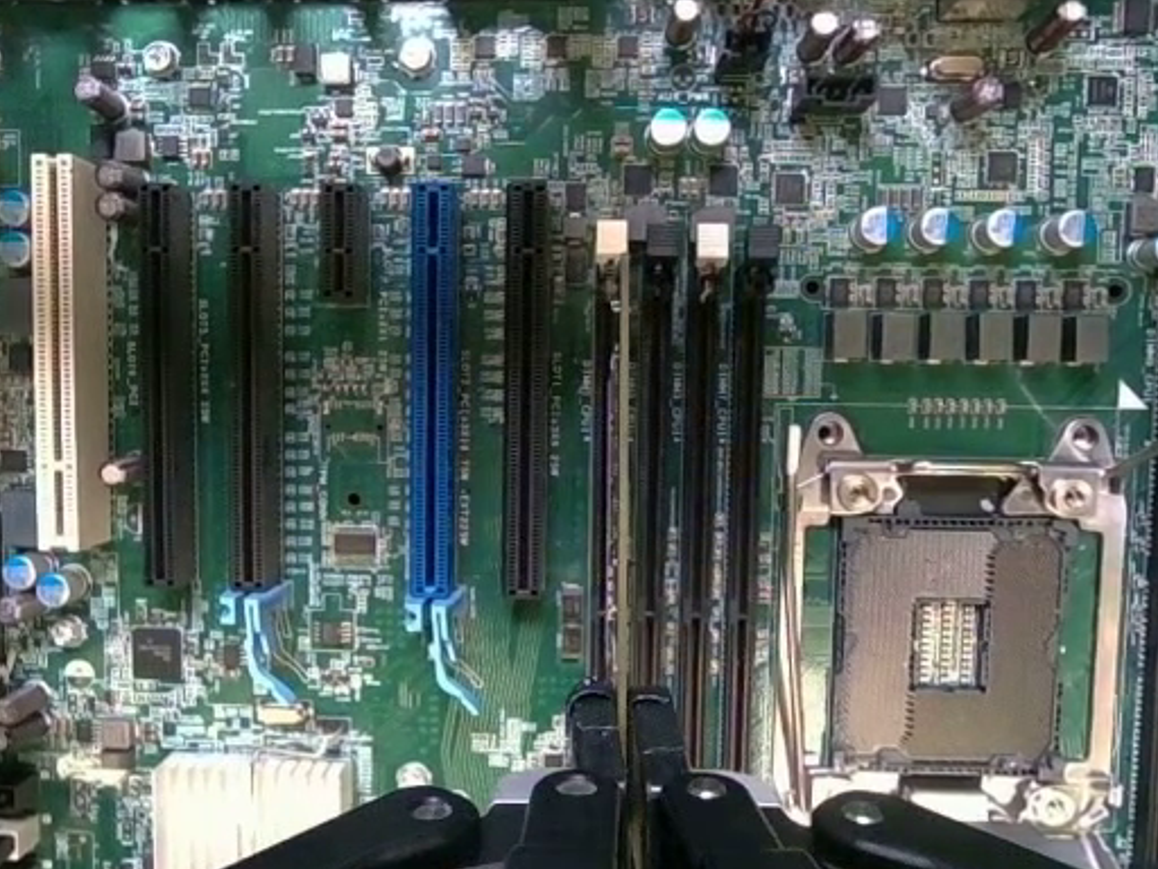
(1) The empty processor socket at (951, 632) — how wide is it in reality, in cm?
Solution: About 4.8 cm, judging by the image.
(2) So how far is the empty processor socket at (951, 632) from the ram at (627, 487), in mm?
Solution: ~79 mm
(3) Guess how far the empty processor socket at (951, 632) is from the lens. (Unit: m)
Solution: Around 0.198 m.
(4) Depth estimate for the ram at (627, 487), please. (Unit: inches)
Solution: About 7.7 in from the camera.
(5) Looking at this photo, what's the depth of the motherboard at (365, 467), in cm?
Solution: Looks like 20.3 cm.
